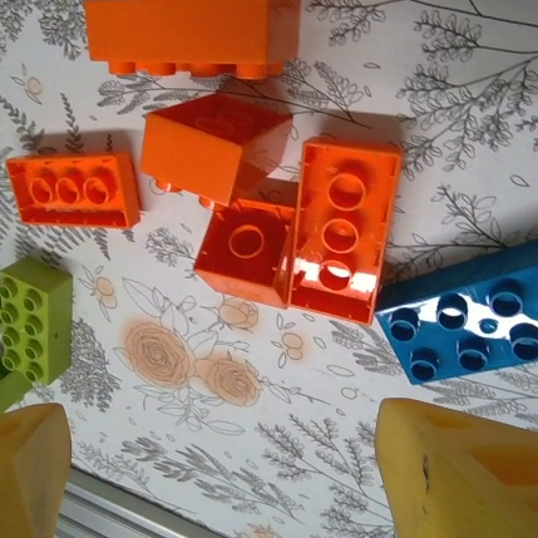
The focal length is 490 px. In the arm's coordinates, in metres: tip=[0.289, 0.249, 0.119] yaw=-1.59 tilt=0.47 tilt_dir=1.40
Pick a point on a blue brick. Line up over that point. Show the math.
Blue brick: at (495, 319)
Spot straight below the gripper: (338, 248)
Error right in the picture ≈ 0.051 m
Error up in the picture ≈ -0.013 m
Picture right, in the arm's axes = (cos(yaw), sin(yaw)) = (cos(-1.59), sin(-1.59)) = (-0.019, -1.000)
Picture up, in the arm's axes = (-sin(yaw), cos(yaw)) = (1.000, -0.019)
Move = error right × picture right + error up × picture up = 0.051 × (-0.019, -1.000) + (-0.013) × (1.000, -0.019) = (-0.014, -0.051) m
Target = tip + move = (0.289, 0.249) + (-0.014, -0.051) = (0.275, 0.198) m
Length of the move = √((-0.014)² + (-0.051)²) = 0.053 m
Already lined up (within 0.02 m)? 0.053 ≥ 0.02, so no
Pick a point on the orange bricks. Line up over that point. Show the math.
Orange bricks: at (339, 231)
Spot straight below the gripper: (338, 248)
Error right in the picture ≈ -0.001 m
Error up in the picture ≈ 0.005 m
Picture right, in the arm's axes = (cos(yaw), sin(yaw)) = (cos(-1.59), sin(-1.59)) = (-0.019, -1.000)
Picture up, in the arm's axes = (-sin(yaw), cos(yaw)) = (1.000, -0.019)
Move = error right × picture right + error up × picture up = -0.001 × (-0.019, -1.000) + 0.005 × (1.000, -0.019) = (0.005, 0.001) m
Target = tip + move = (0.289, 0.249) + (0.005, 0.001) = (0.294, 0.250) m
Length of the move = √(0.005² + 0.001²) = 0.005 m
Already lined up (within 0.02 m)? 0.005 < 0.02, so yes
